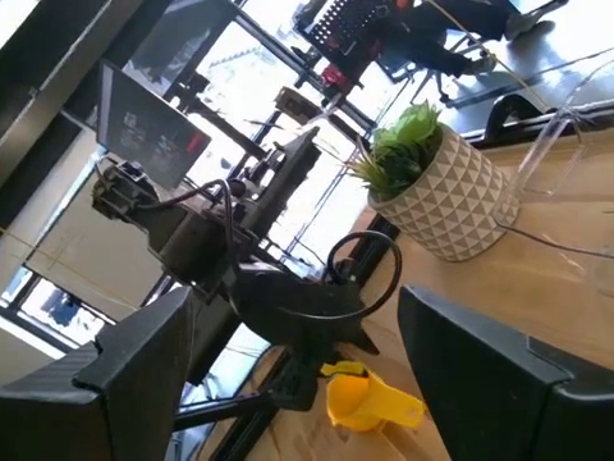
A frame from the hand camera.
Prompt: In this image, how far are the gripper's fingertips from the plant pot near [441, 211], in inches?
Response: 16.0

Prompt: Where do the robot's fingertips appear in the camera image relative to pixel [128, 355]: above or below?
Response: above

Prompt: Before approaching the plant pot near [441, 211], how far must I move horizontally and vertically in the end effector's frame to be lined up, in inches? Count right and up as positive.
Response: 7.6, -3.5

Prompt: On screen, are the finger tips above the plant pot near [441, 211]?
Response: no

